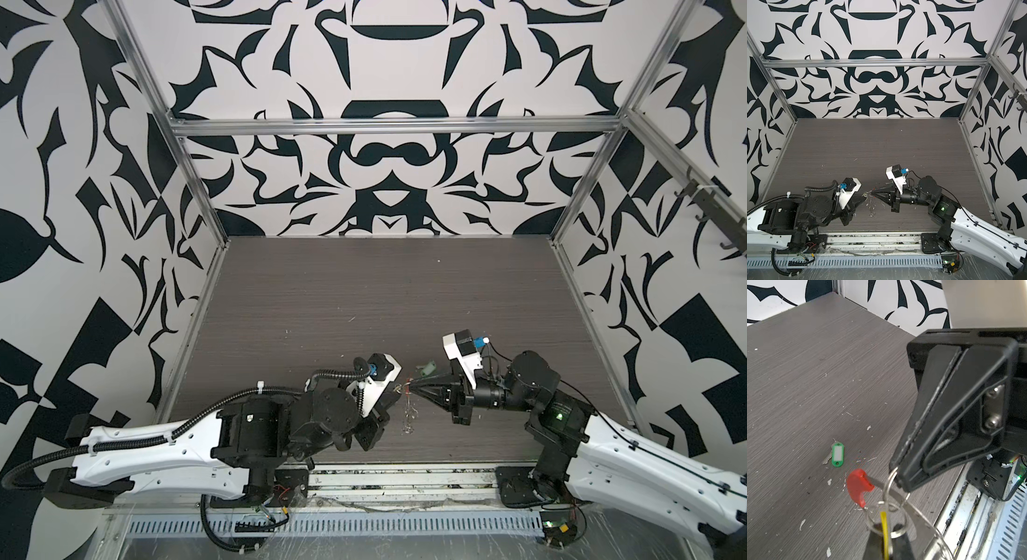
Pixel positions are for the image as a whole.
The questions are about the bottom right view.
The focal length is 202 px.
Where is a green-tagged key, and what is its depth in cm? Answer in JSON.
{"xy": [838, 454], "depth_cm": 40.2}
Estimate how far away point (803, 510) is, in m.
0.342
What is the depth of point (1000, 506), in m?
0.381
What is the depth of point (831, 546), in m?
0.317
